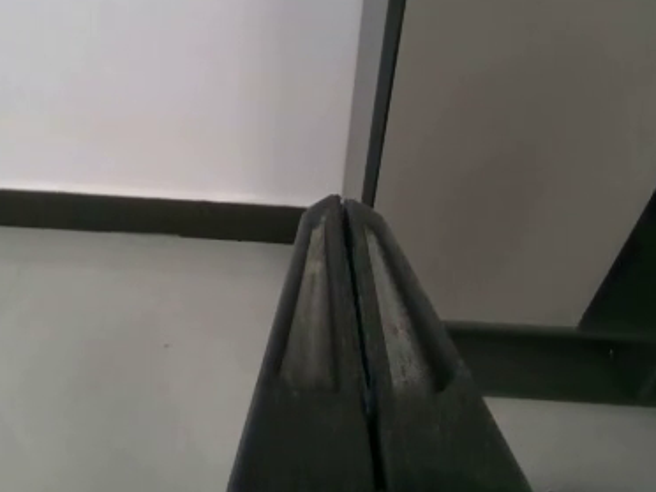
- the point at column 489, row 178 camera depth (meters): 0.375
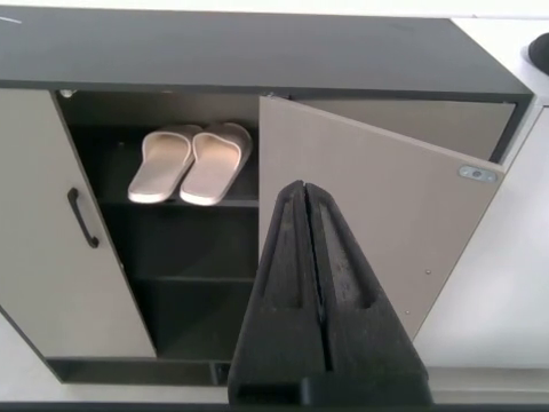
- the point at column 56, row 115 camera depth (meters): 0.304
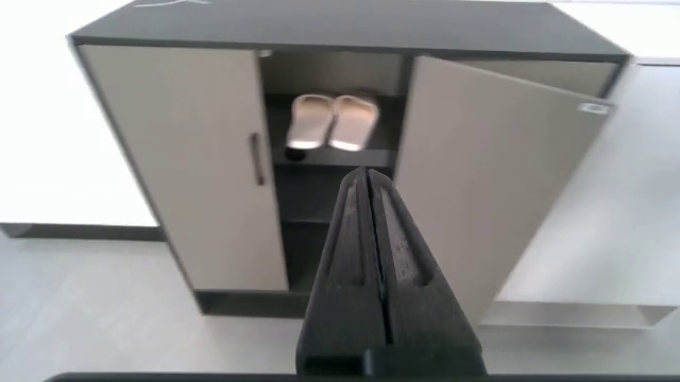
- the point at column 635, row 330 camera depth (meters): 0.787
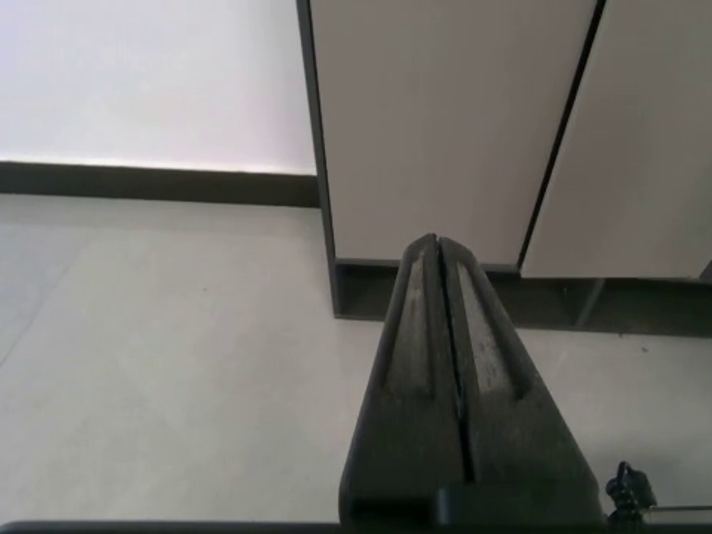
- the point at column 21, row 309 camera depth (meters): 0.600
